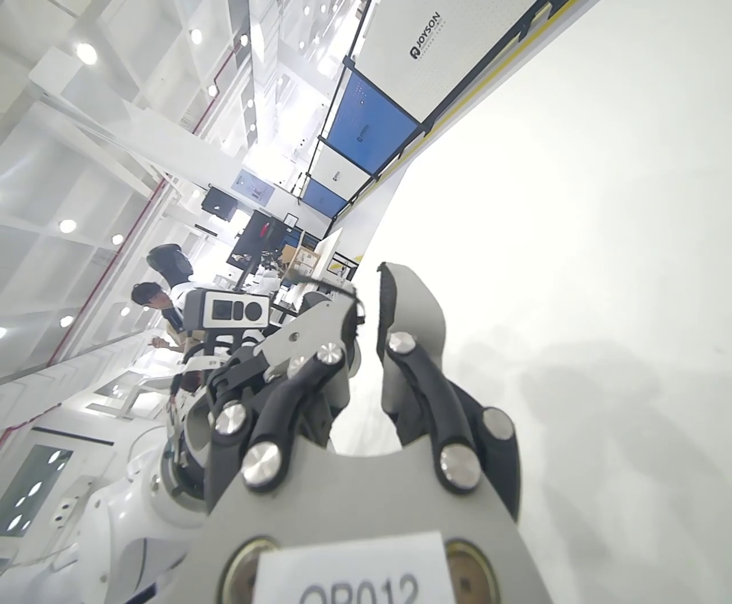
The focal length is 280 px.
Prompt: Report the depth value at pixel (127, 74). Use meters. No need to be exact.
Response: 3.64 meters

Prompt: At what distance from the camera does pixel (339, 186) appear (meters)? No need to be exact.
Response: 4.44 meters

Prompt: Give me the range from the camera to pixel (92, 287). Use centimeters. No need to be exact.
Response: 502 centimeters

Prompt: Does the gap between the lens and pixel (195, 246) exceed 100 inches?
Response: yes

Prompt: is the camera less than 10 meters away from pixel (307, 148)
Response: yes

